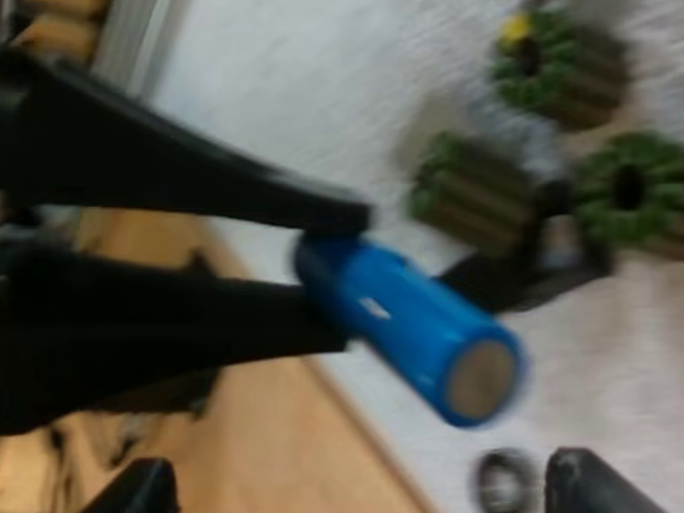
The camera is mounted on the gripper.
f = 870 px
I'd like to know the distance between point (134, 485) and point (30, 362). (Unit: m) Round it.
The distance is about 0.06 m.

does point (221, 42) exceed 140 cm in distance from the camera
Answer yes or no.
no

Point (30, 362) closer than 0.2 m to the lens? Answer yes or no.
yes

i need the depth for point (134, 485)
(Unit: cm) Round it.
Depth: 10 cm.

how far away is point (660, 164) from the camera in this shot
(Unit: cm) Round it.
About 29 cm from the camera.

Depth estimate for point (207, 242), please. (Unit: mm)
Its depth is about 579 mm.

